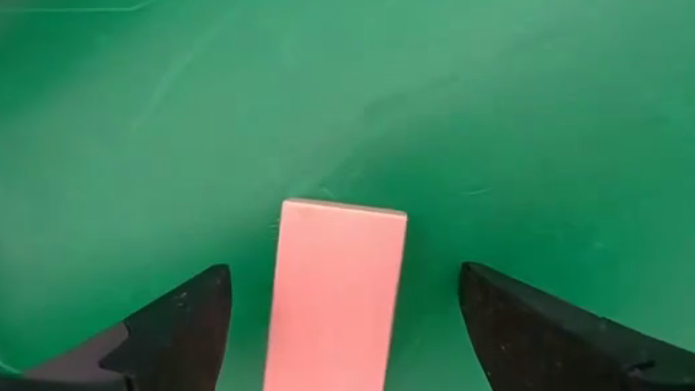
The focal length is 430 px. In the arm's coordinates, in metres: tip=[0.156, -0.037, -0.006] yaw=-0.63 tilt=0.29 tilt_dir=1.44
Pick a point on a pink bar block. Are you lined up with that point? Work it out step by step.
Pink bar block: at (340, 250)
Where the gripper would land: (343, 282)
Gap right in the image ≈ 0.000 m
Gap up in the image ≈ 0.010 m
Image right, in the arm's axes = (cos(yaw), sin(yaw)) = (cos(-0.63), sin(-0.63)) = (0.808, -0.589)
Image up, in the arm's axes = (-sin(yaw), cos(yaw)) = (0.589, 0.808)
Move = gap right × image right + gap up × image up = 0.000 × (0.808, -0.589) + 0.010 × (0.589, 0.808) = (0.006, 0.008) m
Goal = tip + move = (0.156, -0.037) + (0.006, 0.008) = (0.162, -0.029) m
Distance to move = √(0.006² + 0.008²) = 0.010 m
Lined up (within 0.02 m)? 0.010 < 0.02, so yes
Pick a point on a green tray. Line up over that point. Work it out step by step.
Green tray: at (116, 103)
Where the gripper would land: (343, 282)
Gap right in the image ≈ -0.067 m
Gap up in the image ≈ 0.049 m
Image right, in the arm's axes = (cos(yaw), sin(yaw)) = (cos(-0.63), sin(-0.63)) = (0.808, -0.589)
Image up, in the arm's axes = (-sin(yaw), cos(yaw)) = (0.589, 0.808)
Move = gap right × image right + gap up × image up = -0.067 × (0.808, -0.589) + 0.049 × (0.589, 0.808) = (-0.025, 0.079) m
Goal = tip + move = (0.156, -0.037) + (-0.025, 0.079) = (0.131, 0.042) m
Distance to move = √((-0.025)² + 0.079²) = 0.083 m
Lined up already (within 0.02 m)? 0.083 ≥ 0.02, so no
